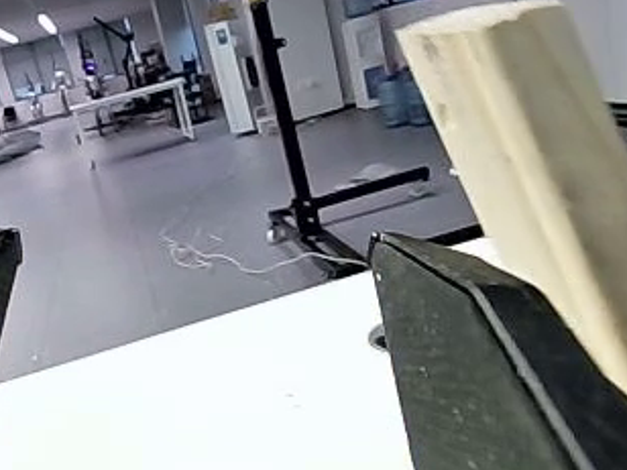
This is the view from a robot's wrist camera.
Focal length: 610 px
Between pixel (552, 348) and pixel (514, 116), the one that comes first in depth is pixel (552, 348).
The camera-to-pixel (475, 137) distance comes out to 0.143 m.
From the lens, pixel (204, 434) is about 0.411 m away.
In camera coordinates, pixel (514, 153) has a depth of 0.132 m.
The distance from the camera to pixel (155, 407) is 0.448 m.
